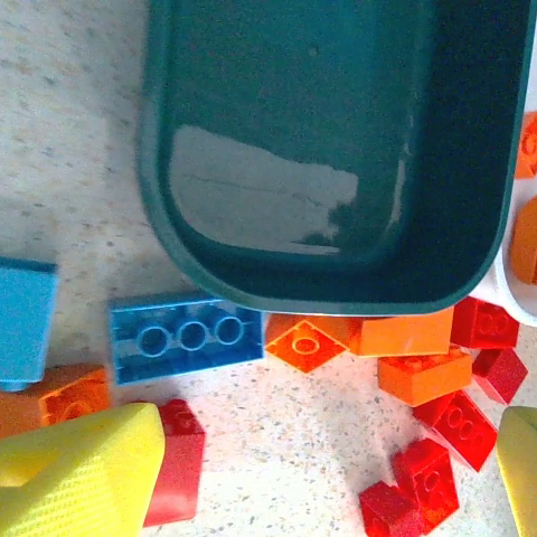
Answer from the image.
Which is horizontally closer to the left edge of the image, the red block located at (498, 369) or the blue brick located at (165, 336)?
The blue brick.
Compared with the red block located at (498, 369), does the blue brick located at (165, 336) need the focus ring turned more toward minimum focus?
Yes.
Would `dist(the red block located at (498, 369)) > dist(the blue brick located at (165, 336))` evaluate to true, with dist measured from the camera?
Yes.
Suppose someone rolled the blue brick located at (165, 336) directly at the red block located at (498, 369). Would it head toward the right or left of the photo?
Right.
